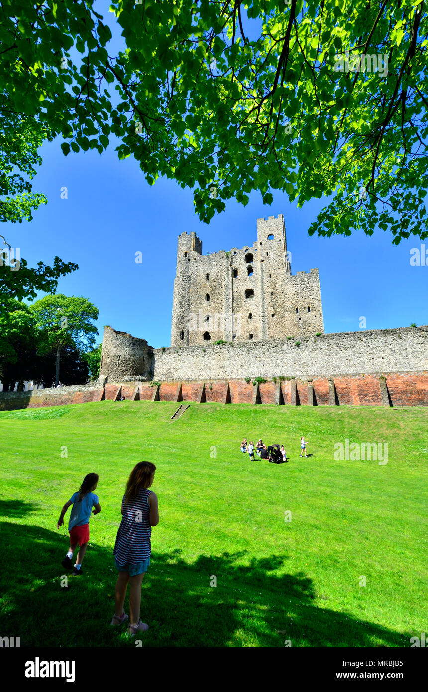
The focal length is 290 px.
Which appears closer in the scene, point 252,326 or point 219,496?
point 219,496

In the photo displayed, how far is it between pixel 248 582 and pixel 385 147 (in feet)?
29.9

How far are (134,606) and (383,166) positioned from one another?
9.09 metres

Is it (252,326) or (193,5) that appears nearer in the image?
(193,5)

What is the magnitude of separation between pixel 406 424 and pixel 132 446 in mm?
17648

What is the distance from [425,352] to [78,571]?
94.0 feet

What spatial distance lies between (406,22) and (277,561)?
1010cm

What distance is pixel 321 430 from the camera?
67.1ft

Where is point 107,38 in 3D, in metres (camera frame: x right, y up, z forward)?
(-1.30, 3.75, 3.58)

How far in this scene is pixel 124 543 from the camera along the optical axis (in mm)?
3480

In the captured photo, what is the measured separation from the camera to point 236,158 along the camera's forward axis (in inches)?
184

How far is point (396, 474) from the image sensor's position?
1419cm

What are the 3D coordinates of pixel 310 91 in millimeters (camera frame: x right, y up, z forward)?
(1524, 4020, 4637)

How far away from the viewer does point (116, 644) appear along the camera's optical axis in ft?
10.1

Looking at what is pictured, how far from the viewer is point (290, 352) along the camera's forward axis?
30.8 m

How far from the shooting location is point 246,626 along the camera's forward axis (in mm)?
3746

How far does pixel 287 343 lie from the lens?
31.1 metres

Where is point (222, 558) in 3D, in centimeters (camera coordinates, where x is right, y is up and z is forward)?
(18, -448, 618)

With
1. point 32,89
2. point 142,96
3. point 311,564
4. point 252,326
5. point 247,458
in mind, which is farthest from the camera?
point 252,326

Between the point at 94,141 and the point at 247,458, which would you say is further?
the point at 247,458

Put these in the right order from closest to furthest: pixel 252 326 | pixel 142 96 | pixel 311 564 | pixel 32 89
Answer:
pixel 32 89 → pixel 142 96 → pixel 311 564 → pixel 252 326

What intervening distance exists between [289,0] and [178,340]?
4177 centimetres

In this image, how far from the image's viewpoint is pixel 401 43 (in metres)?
4.92
